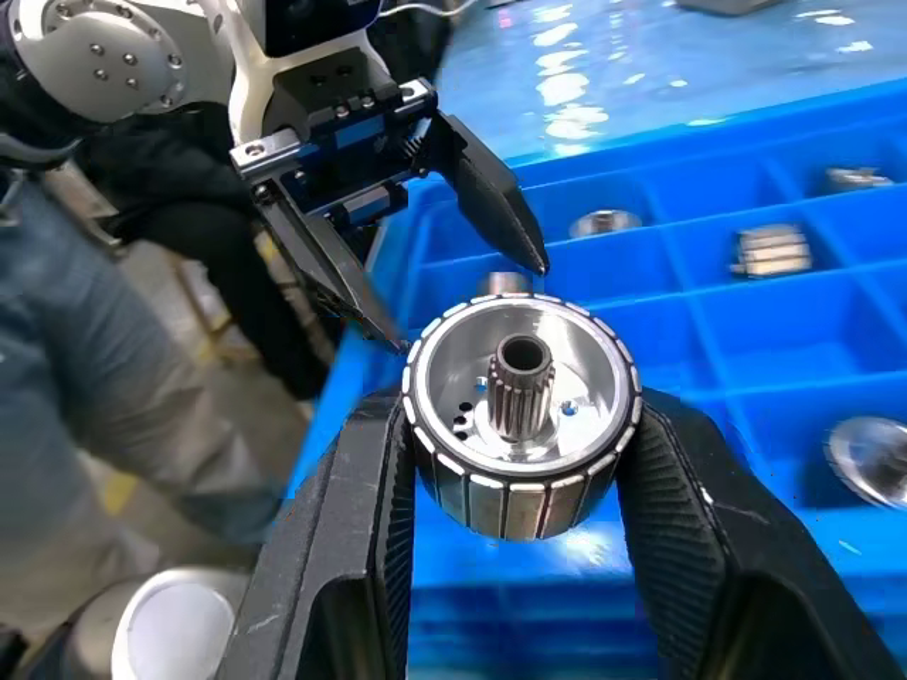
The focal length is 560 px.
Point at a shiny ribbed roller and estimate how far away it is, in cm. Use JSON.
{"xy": [517, 411], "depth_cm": 7.9}
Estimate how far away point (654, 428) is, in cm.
7.8
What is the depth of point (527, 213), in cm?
19.1
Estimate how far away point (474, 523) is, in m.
0.085
